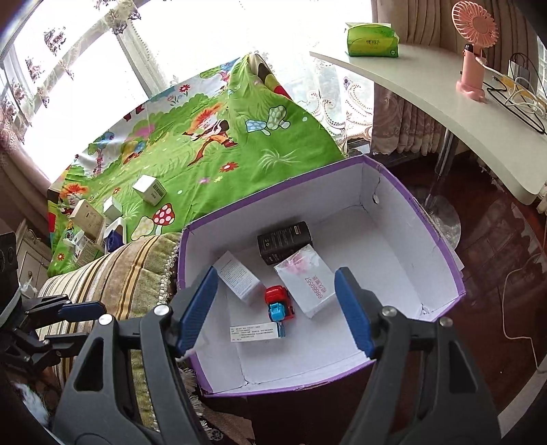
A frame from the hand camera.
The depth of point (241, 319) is 29.9 centimetres.
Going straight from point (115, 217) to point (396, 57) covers 77.0 centimetres.
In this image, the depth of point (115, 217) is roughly 38.2 centimetres.
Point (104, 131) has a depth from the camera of 62.6 centimetres.
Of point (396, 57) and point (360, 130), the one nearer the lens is point (396, 57).
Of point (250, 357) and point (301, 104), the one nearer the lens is point (250, 357).
